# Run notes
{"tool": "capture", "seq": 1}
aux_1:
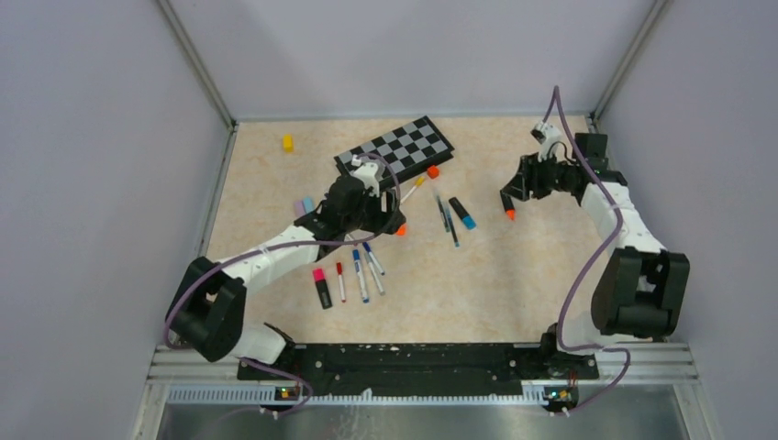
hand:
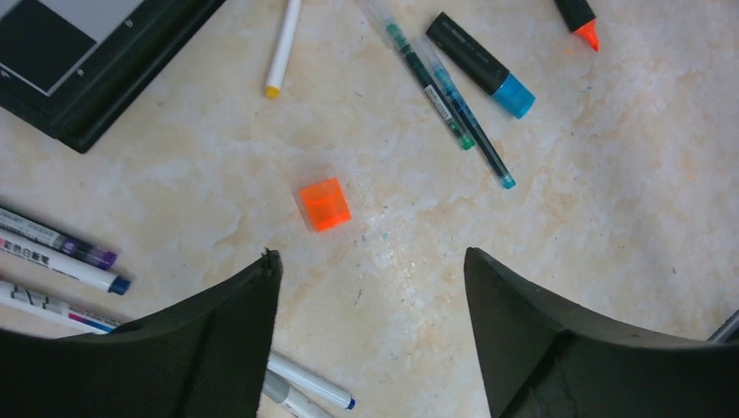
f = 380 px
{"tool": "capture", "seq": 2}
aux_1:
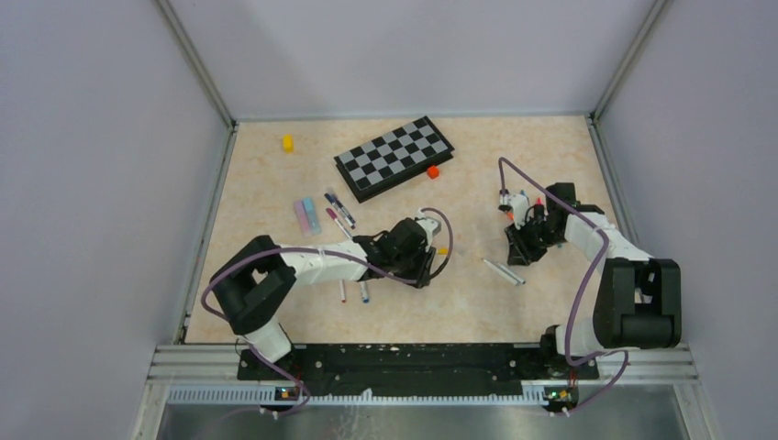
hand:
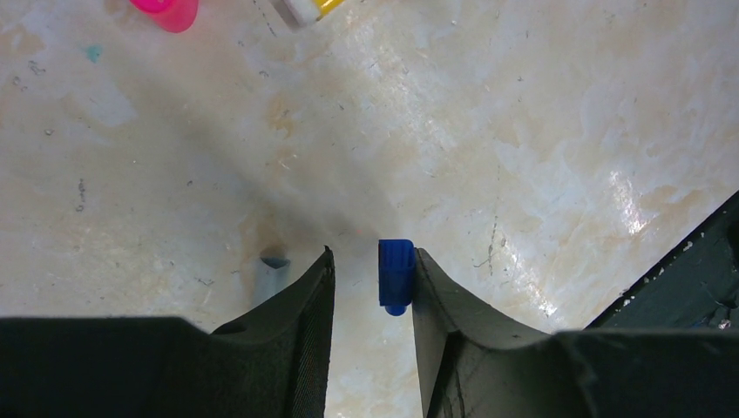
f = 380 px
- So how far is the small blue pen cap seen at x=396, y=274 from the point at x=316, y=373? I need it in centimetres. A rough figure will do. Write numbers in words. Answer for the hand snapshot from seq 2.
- five centimetres
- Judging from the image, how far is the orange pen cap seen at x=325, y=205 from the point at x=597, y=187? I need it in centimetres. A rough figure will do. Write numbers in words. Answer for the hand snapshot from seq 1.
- twenty-six centimetres
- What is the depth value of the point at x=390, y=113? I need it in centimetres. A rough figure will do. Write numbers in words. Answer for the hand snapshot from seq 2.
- fifteen centimetres
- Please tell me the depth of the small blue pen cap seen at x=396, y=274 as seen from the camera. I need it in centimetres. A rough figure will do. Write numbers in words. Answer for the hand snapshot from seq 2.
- thirteen centimetres
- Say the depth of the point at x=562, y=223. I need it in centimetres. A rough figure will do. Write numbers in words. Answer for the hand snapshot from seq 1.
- thirty-three centimetres
